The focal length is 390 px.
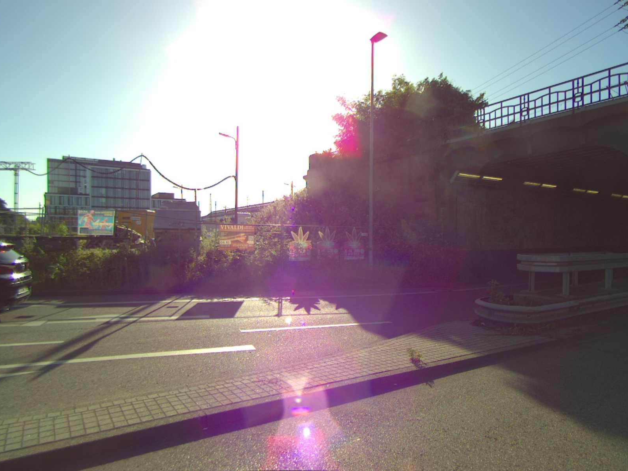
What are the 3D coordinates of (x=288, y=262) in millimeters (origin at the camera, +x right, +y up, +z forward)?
(-919, -930, 13796)

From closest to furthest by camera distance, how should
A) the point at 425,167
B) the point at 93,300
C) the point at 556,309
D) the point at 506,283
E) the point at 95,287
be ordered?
the point at 556,309, the point at 93,300, the point at 95,287, the point at 506,283, the point at 425,167

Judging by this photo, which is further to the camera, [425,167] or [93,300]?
[425,167]

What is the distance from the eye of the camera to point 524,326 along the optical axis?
6981mm

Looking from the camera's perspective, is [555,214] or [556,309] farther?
[555,214]

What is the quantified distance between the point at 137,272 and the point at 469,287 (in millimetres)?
11076

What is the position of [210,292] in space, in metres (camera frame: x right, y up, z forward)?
(-2.98, -1.57, 10.98)

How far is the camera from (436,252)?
1547 centimetres

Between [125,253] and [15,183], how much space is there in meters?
19.5

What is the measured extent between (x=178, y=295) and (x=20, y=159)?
23504 mm

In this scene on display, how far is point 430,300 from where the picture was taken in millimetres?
10568

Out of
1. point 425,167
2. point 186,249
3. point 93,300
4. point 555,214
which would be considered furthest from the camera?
point 555,214

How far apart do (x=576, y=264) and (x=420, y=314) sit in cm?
326

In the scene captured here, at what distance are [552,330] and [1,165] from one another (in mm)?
31717

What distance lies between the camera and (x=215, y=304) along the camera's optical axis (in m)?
8.96

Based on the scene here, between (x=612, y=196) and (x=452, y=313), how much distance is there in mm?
22879

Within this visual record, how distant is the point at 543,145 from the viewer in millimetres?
13874

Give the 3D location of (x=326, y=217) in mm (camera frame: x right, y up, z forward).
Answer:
(521, 757, 17021)

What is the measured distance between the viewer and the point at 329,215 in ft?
58.3

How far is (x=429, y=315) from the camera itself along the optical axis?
8476 millimetres

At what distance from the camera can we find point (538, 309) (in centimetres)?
726

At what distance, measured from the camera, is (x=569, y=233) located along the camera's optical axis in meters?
22.5

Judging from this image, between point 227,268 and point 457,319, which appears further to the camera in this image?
point 227,268
